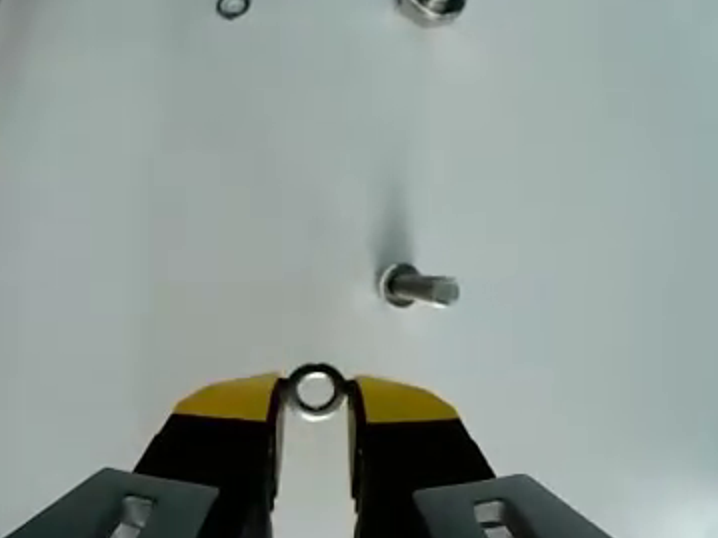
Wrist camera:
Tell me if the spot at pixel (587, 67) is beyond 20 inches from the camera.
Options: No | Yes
No
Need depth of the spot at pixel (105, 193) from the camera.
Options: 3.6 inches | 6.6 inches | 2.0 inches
6.6 inches
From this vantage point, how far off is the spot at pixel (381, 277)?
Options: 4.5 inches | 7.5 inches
7.5 inches
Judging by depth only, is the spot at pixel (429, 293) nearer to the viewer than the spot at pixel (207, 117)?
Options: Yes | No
Yes
